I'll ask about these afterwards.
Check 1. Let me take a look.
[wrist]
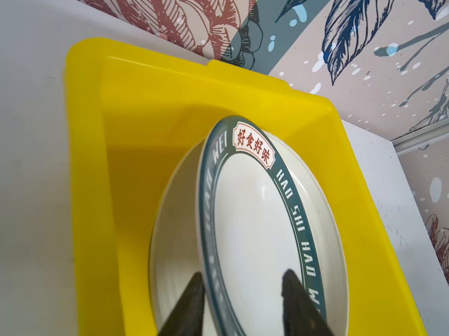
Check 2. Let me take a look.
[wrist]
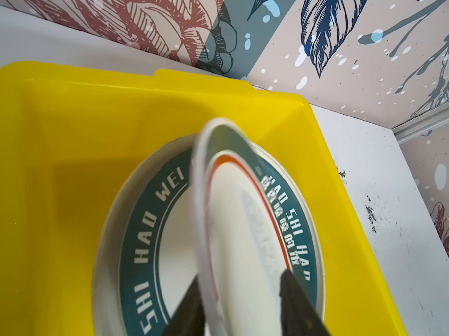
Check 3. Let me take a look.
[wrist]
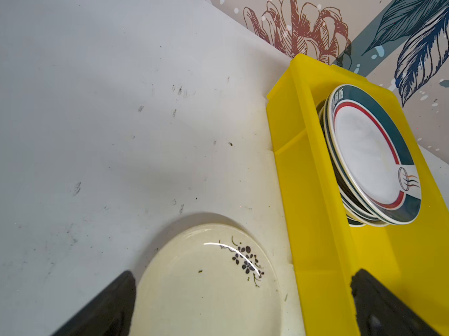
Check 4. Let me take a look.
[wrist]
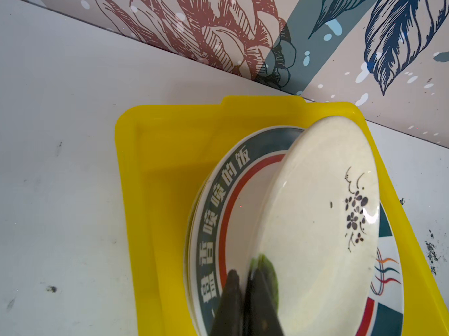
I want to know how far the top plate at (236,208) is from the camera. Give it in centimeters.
15.7 cm.
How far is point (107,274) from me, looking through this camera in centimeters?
20.6 cm.
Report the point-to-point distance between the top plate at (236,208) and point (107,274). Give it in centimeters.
13.3 cm.
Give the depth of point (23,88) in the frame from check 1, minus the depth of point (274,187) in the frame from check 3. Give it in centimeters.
-14.0 cm.
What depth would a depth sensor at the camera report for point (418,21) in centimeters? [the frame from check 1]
29.6 cm.
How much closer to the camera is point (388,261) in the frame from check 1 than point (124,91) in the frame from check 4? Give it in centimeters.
5.4 cm.
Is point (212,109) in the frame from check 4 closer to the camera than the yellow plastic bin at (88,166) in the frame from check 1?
No.
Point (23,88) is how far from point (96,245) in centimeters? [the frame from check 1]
15.9 cm.
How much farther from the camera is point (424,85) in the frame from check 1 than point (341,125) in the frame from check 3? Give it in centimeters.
12.1 cm.
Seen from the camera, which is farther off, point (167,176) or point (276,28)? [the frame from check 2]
Point (276,28).
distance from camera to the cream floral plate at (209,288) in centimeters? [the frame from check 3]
23.4 cm.
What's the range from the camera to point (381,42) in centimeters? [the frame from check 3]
40.7 cm.
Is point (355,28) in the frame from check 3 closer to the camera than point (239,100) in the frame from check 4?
No.
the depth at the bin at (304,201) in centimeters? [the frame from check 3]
26.3 cm.
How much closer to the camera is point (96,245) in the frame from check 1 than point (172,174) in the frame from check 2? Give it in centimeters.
8.8 cm.
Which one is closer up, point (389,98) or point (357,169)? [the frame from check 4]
Point (357,169).
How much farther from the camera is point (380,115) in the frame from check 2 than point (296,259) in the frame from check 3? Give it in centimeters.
27.6 cm.
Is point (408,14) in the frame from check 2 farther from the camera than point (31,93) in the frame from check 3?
Yes.
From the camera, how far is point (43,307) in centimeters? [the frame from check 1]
14.7 cm.
